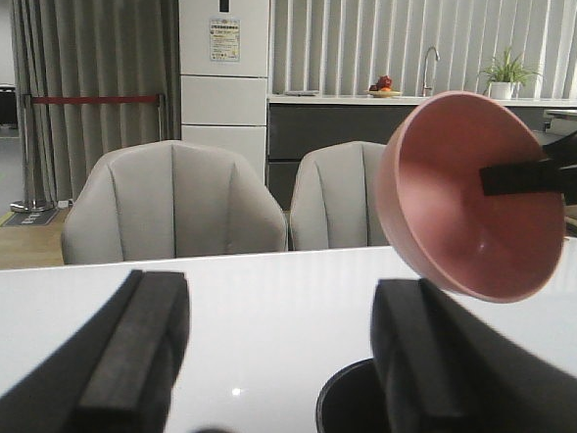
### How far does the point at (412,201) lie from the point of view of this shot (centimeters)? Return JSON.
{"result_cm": 35.0}

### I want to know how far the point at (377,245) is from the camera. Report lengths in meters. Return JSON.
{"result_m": 1.280}

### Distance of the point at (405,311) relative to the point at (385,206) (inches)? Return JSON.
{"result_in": 8.0}

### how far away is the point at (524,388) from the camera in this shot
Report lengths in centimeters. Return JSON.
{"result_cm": 7.2}

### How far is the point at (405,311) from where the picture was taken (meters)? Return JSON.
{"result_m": 0.101}

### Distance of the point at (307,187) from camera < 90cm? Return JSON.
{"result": false}

